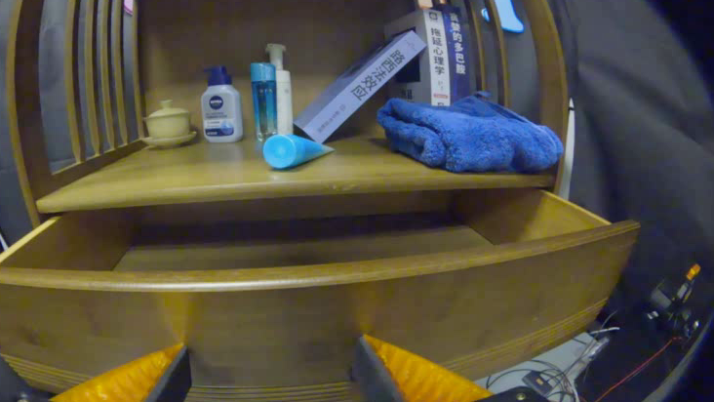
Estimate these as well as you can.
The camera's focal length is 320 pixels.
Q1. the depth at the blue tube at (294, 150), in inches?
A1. 10.8 in, roughly.

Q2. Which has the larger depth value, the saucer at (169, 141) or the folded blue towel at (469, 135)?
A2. The saucer, it's more distant.

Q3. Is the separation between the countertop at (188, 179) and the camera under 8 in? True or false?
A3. false

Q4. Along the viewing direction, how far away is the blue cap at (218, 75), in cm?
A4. Estimated at 42.9 cm.

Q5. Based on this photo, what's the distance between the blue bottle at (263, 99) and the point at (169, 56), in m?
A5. It comes to 0.219 m.

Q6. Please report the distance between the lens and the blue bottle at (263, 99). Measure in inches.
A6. I'd say 18.6 in.

